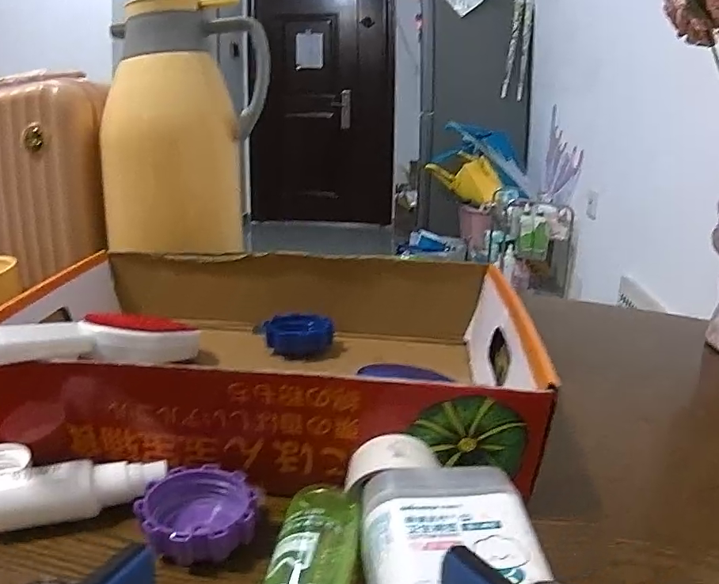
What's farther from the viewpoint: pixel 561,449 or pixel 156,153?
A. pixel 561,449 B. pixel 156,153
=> B. pixel 156,153
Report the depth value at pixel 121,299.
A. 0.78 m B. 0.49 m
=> B. 0.49 m
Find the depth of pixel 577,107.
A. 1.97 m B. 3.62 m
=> A. 1.97 m
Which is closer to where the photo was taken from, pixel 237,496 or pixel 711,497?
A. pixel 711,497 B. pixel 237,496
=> B. pixel 237,496
